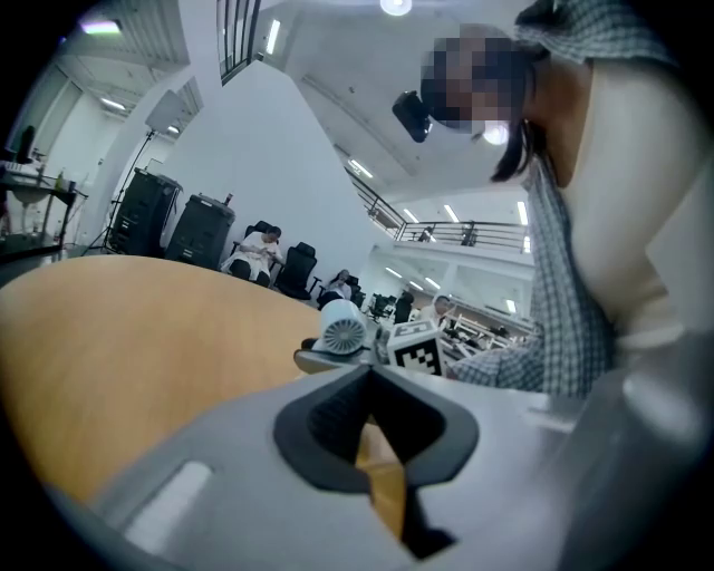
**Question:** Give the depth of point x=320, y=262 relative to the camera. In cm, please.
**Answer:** 281.9 centimeters

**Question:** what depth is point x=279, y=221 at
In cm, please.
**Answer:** 228.6 centimeters

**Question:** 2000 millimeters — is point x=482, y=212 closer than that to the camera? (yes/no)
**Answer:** No

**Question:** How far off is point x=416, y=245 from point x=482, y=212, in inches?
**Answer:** 122.5 inches

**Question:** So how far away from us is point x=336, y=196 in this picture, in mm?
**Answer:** 2643 millimeters

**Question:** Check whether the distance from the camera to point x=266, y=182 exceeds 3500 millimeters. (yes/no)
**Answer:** No

